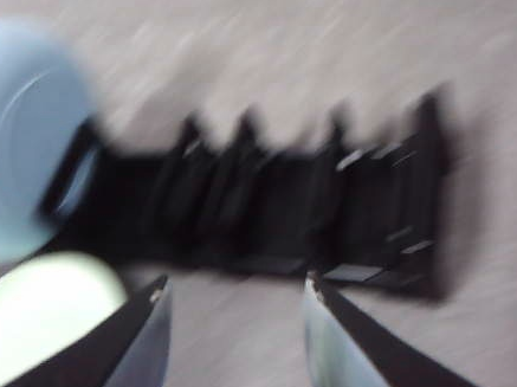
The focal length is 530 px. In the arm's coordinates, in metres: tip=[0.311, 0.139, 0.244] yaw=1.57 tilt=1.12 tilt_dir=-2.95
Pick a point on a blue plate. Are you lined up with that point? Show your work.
Blue plate: at (7, 104)
Spot straight below the gripper: below the picture
Gap right in the picture: about -0.203 m
Gap up in the picture: about 0.227 m
Picture right, in the arm's axes = (cos(yaw), sin(yaw)) = (cos(1.57), sin(1.57)) = (0.001, 1.000)
Picture up, in the arm's axes = (-sin(yaw), cos(yaw)) = (-1.000, 0.001)
Move = gap right * picture right + gap up * picture up = -0.203 * (0.001, 1.000) + 0.227 * (-1.000, 0.001) = (-0.227, -0.203) m
Target = tip + move = (0.311, 0.139) + (-0.227, -0.203) = (0.084, -0.064) m
Length of the move = sqrt((-0.227)^2 + (-0.203)^2) = 0.305 m
Lined up (within 0.02 m)? 0.305 >= 0.02, so no
